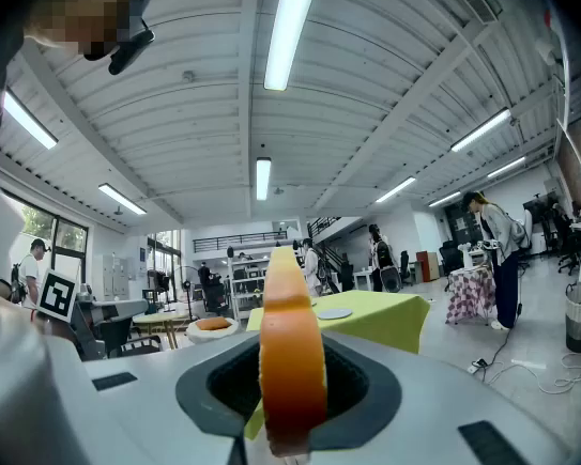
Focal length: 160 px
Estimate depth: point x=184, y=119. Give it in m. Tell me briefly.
1.59 metres, roughly.
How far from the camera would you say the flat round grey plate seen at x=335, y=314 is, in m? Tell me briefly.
0.63 metres from the camera.
